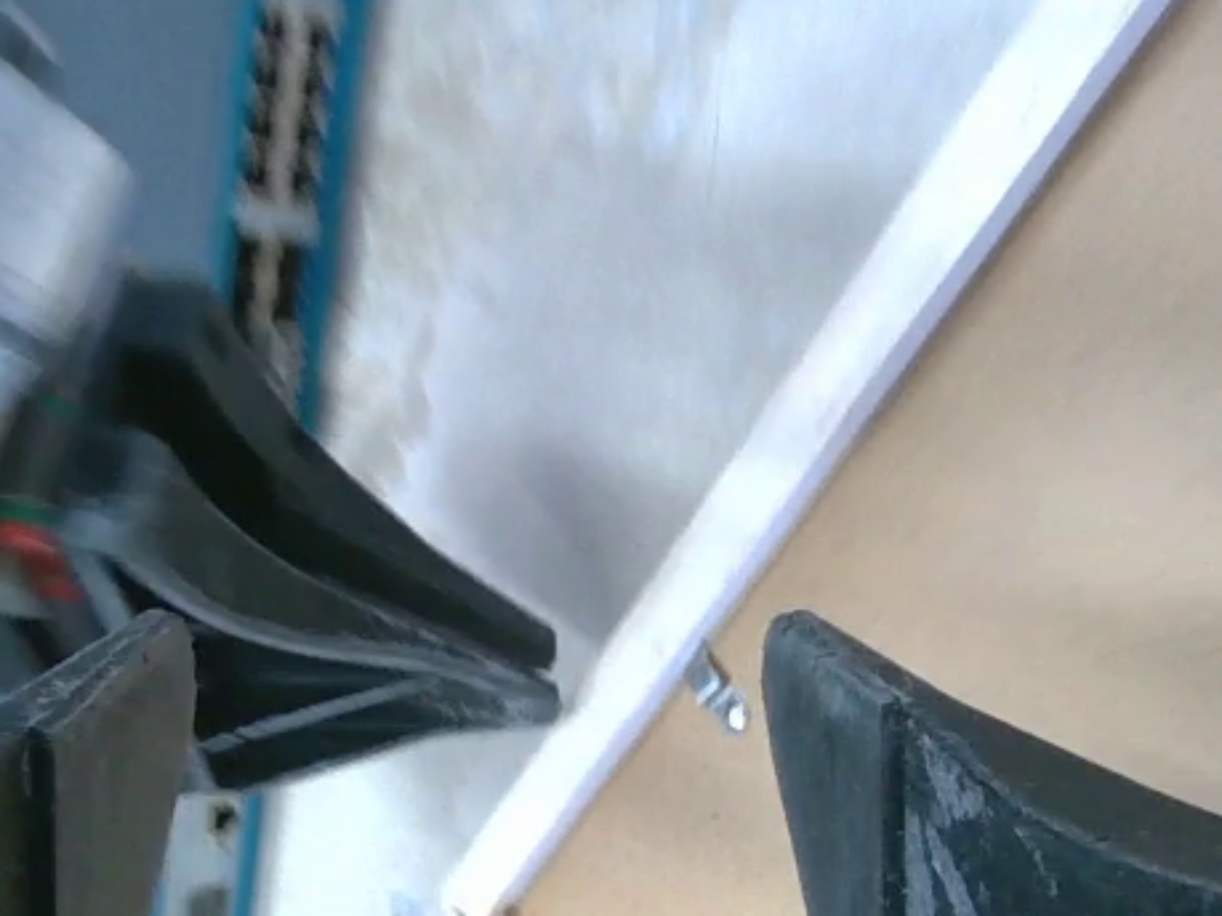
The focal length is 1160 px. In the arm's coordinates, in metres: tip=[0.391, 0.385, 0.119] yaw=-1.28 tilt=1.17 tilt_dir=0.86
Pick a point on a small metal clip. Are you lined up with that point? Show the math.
Small metal clip: pixel (714, 690)
Where the gripper would land if lowered vertically: (901, 597)
Offset right in the image: about -0.043 m
Offset up in the image: about -0.022 m
Image right, in the arm's axes = (cos(yaw), sin(yaw)) = (cos(-1.28), sin(-1.28)) = (0.287, -0.958)
Image up, in the arm's axes = (-sin(yaw), cos(yaw)) = (0.958, 0.287)
Move = offset right * image right + offset up * image up = -0.043 * (0.287, -0.958) + (-0.022) * (0.958, 0.287) = (-0.033, 0.035) m
Target = tip + move = (0.391, 0.385) + (-0.033, 0.035) = (0.358, 0.420) m
Length of the move = sqrt((-0.033)^2 + 0.035^2) = 0.048 m
Lined up (within 0.02 m)? 0.048 >= 0.02, so no
